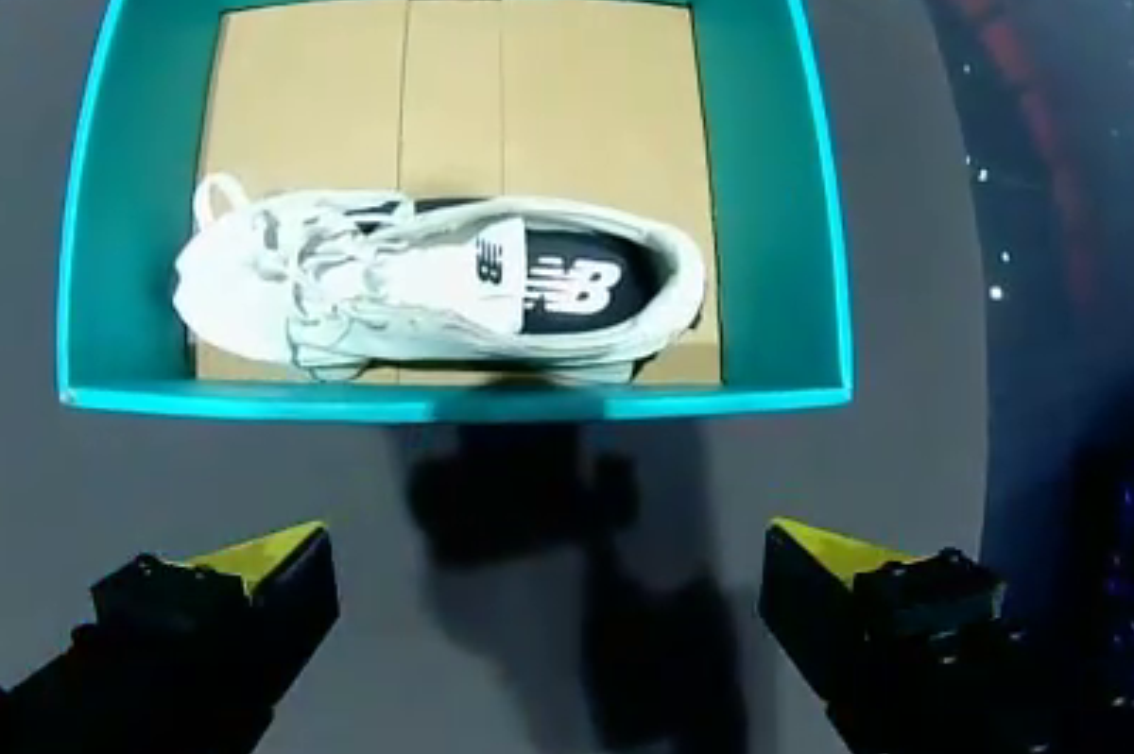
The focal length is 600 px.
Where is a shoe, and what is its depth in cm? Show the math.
Pixel: (324, 282)
Opposite edges: (434, 363), (445, 202)
Size in the image = √((445 - 434)² + (363 - 202)²) = 161 px
True size ≈ 7.4 cm
Distance from the camera = focal length × true size / size in the image = 600 × 7.4 / 161 = 27.6 cm
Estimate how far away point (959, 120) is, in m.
0.455
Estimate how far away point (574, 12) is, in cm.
39.4
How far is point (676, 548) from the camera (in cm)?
37.7
